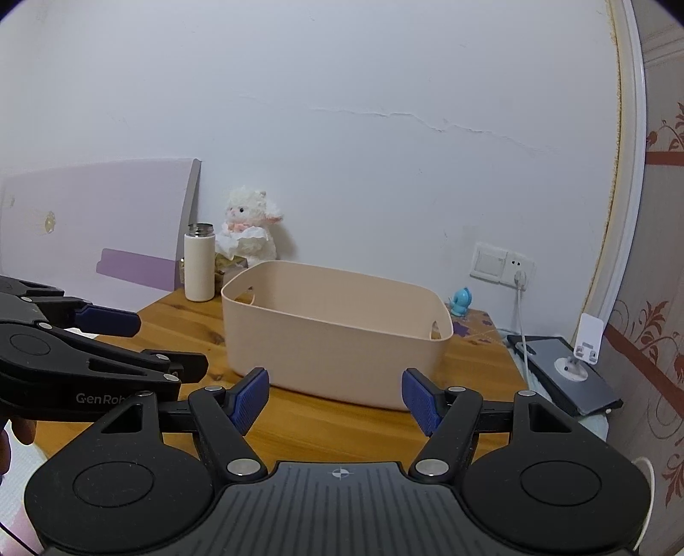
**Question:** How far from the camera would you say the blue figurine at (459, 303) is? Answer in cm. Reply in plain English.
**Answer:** That's 74.2 cm.

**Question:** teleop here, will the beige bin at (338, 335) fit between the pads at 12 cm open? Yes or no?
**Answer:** No.

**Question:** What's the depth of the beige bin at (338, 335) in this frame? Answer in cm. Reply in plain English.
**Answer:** The beige bin at (338, 335) sits about 35.0 cm away.

